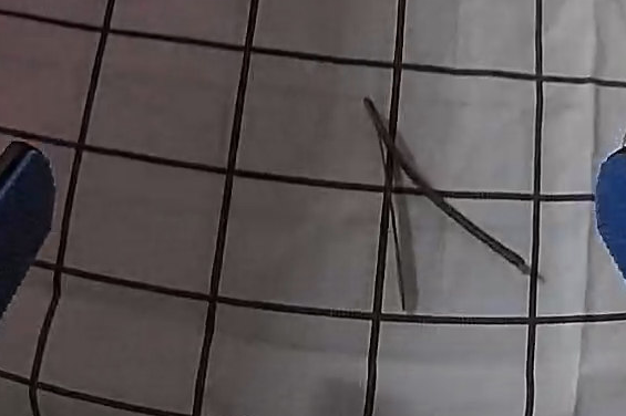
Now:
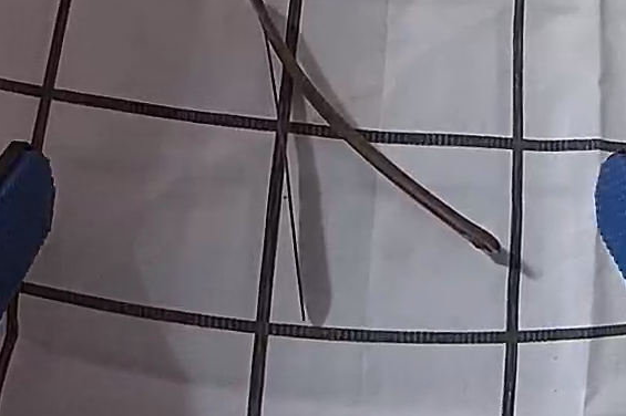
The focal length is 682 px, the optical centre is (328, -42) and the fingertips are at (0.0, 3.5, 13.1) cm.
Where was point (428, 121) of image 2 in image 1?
[479, 184]
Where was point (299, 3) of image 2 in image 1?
[396, 109]
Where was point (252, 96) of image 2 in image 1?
[367, 170]
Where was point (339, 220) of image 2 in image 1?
[423, 248]
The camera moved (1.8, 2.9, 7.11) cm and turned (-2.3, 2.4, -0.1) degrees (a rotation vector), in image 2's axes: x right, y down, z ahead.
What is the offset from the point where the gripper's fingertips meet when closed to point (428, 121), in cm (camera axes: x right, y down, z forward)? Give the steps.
Same point in image 1: (479, 184)
Lens distortion: too large to triangulate
Depth ~ 13.0 cm
Right of the camera = (x - centre x) * depth / focal length = (428 - 328) * 13.0 / 682 = 1.9 cm
Down from the camera = (y - centre y) * depth / focal length = (121 - (-42)) * 13.0 / 682 = 3.1 cm
Offset = (right, down, depth) - fingertips = (1.9, 3.1, 13.0) - (0.0, 3.5, 13.1) = (1.9, -0.4, -0.1) cm
Would the fingertips close on that exact spot? yes
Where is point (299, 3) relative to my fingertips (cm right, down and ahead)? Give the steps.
Same point in image 1: (396, 109)
Lens distortion: small
With the camera's turn undone = (396, 109) rotated by (2.3, -2.4, 0.1) degrees = (367, 80)
Shift in y = 80 - 3 = 77 px
Pixels from centre = 80 - (-42) = 122 px
Depth = (focal length * move down - pixels from centre * move ahead) / shift = (682 * 2.9 - 122 * 7.11) / 77 = (1977.8 - 867.42) / 77 = 1110.38 / 77 = 14.4 cm
Right of the camera = (x - centre x) * depth / focal length = (299 - 328) * 14.4 / 682 = -0.6 cm
Down from the camera = (y - centre y) * depth / focal length = (3 - (-42)) * 14.4 / 682 = 1.0 cm
Offset = (right, down, depth) - fingertips = (-0.6, 1.0, 14.4) - (0.0, 3.5, 13.1) = (-0.6, -2.5, 1.3) cm
Would the fingertips close on that exact spot? no
